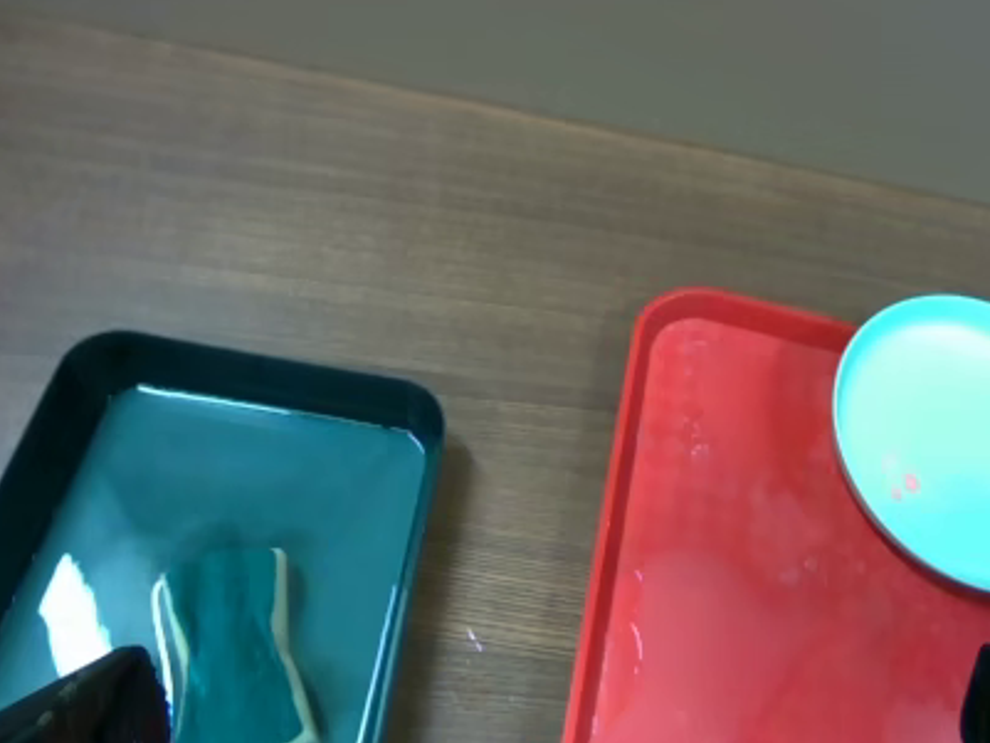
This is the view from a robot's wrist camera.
- Is the red tray at (776, 652) located at a straight-line distance of at most 6.9 in from the gripper's fingertips? Answer yes or no.
- no
- Should the gripper translate right or left in the image frame to increase separation from the green-topped sponge?
- right
